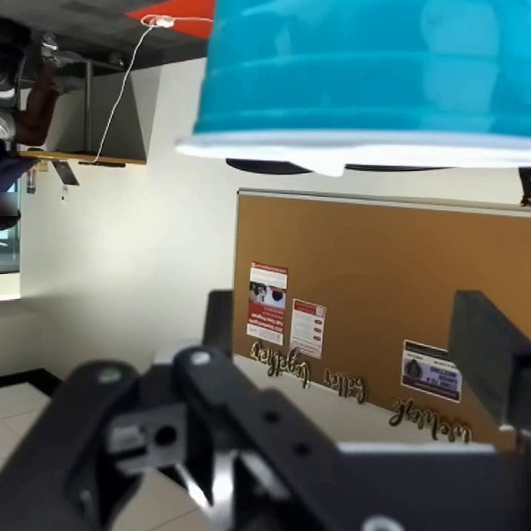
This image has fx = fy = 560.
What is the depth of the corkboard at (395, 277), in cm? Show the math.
Actual size ≈ 96.8 cm
Edge pixels: (380, 406), (404, 206)
Size in the image = √((404 − 380)² + (406 − 206)²) = 201 px
Distance = focal length × actual size ÷ size in the image = 560 × 96.8 ÷ 201 = 269.7 cm
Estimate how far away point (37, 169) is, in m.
4.970
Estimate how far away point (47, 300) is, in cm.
520.2
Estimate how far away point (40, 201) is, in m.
5.173
